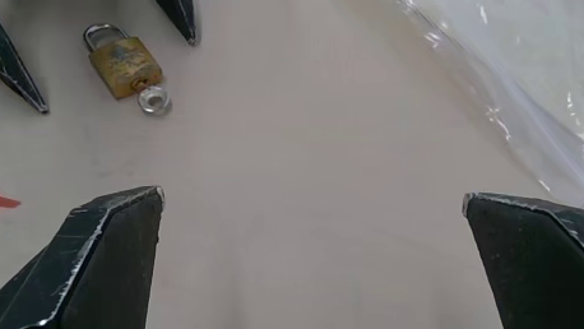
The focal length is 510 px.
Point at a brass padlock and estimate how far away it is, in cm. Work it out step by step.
Position in the image: (121, 58)
Edges: (98, 73), (141, 44)
Span in pixels = √((141 - 98)² + (73 - 44)²) = 52 px
Real span ≈ 2.3 cm
Depth = focal length · real span / span in pixels = 510 · 2.3 / 52 = 22.6 cm
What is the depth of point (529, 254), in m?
0.08
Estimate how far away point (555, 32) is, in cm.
26.6
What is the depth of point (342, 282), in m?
0.18
